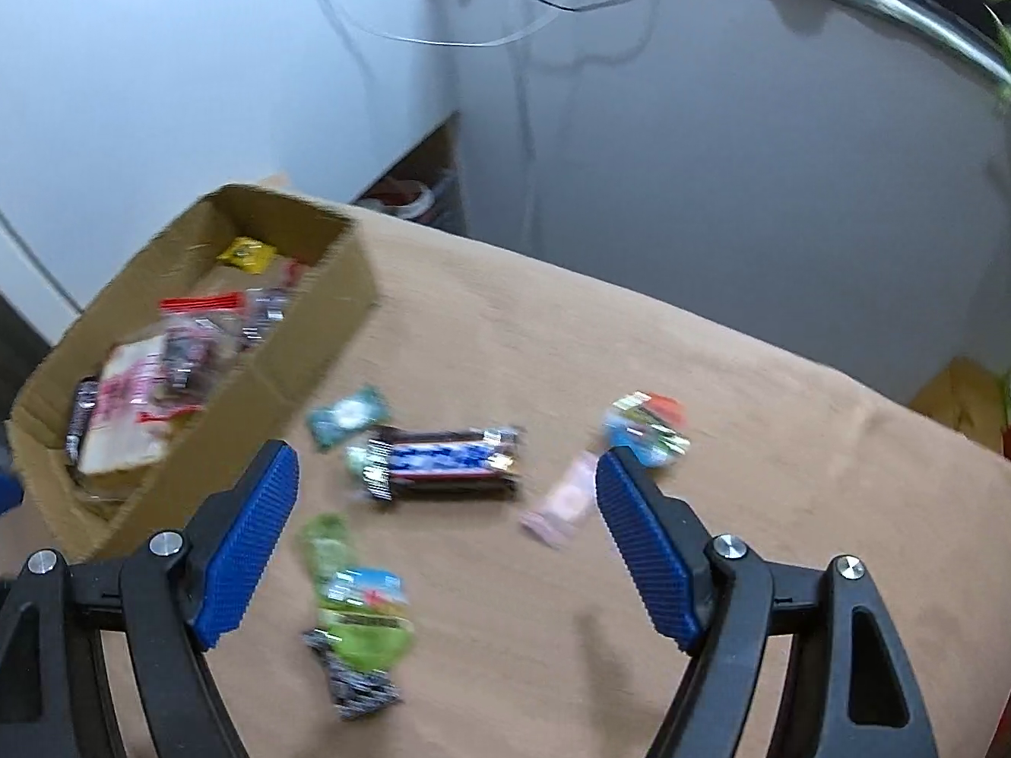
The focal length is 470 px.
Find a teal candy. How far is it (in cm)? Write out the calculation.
Pixel: (349, 415)
Opposite edges: (310, 434), (384, 400)
Apparent size = sqrt((384 - 310)^2 + (434 - 400)^2) = 81 px
True size: about 4.7 cm
Distance = focal length * true size / apparent size = 470 * 4.7 / 81 = 27.3 cm
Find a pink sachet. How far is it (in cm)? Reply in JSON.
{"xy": [565, 501], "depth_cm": 21.2}
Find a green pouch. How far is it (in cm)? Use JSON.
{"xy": [364, 615], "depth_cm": 17.7}
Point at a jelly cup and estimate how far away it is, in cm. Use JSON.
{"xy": [645, 429], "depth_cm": 21.1}
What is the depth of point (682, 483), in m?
0.21
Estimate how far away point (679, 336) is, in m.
0.26
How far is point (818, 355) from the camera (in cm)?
61.7
